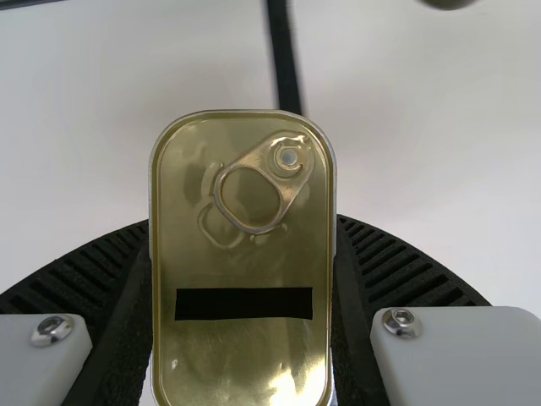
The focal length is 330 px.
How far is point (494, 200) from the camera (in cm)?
22.2
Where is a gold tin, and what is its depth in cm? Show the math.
Position in the image: (190, 255)
Opposite edges: (150, 257), (332, 257)
Size in pixels = 332 - 150 = 182 px
Actual size ≈ 5.2 cm
Distance from the camera = focal length * actual size / size in pixels = 330 * 5.2 / 182 = 9.4 cm
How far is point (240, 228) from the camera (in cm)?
9.4
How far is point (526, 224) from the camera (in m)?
0.220
